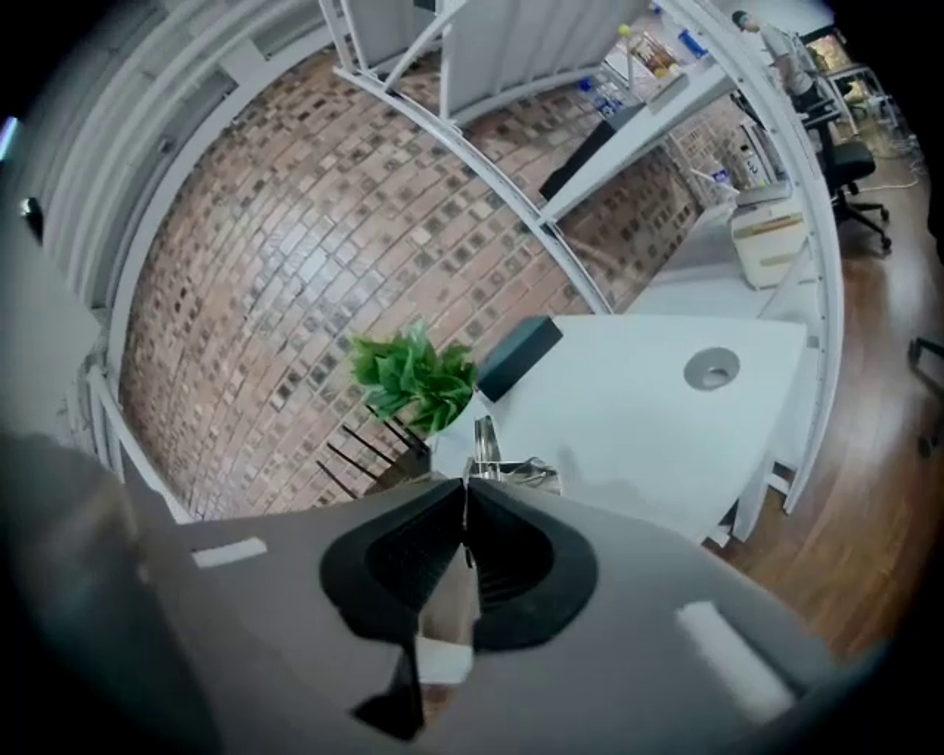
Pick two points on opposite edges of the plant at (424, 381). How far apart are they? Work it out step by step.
Actual span ≈ 20.2 cm
Opposite edges: (351, 354), (471, 399)
Span in pixels = √((471 - 351)² + (399 - 354)²) = 128 px
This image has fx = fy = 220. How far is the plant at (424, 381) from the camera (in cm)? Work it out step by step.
Depth = focal length · actual span / span in pixels = 220 · 20.2 / 128 = 34.7 cm
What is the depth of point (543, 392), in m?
0.41
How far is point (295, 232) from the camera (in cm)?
52.1
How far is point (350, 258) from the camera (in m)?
0.56
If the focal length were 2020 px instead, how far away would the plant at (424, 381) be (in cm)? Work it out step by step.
Depth = focal length · actual span / span in pixels = 2020 · 20.2 / 128 = 318.8 cm
